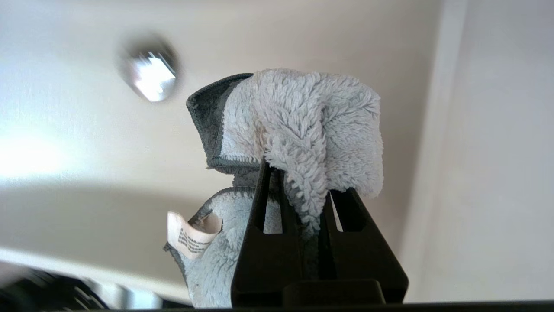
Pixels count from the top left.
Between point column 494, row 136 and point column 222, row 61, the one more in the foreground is point column 494, row 136.
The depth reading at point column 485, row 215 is 24 cm.
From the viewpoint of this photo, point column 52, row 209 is 36 cm away.
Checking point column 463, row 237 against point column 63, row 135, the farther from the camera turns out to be point column 63, row 135.
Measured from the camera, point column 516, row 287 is 24 cm away.
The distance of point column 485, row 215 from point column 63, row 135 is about 50 cm.
